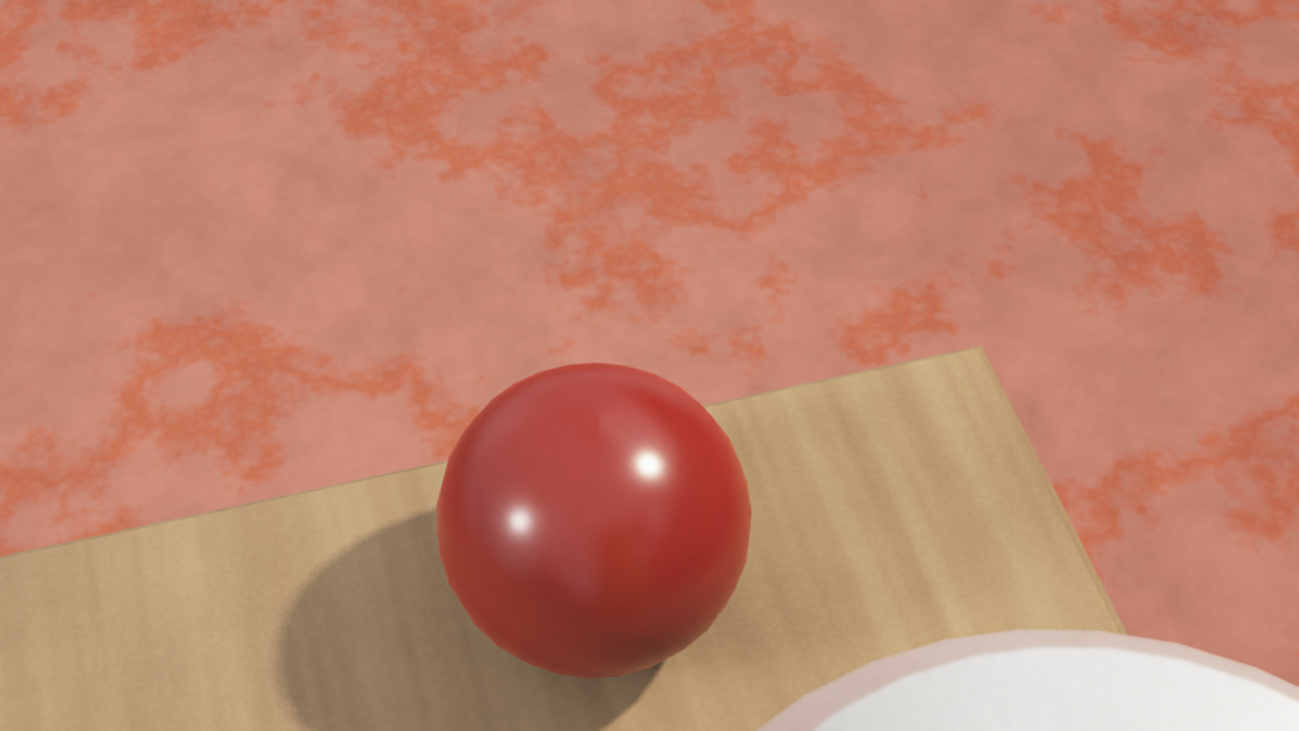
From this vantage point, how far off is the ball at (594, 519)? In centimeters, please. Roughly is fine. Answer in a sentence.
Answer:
It's 25 centimeters away.
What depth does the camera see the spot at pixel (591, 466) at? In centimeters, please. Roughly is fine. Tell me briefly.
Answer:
Depth: 25 centimeters.
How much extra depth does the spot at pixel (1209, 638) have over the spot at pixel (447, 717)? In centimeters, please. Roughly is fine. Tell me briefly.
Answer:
Roughly 92 centimeters.
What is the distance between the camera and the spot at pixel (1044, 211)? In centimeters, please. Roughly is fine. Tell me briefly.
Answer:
Maybe 142 centimeters.
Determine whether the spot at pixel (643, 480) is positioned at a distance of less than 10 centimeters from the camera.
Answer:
no
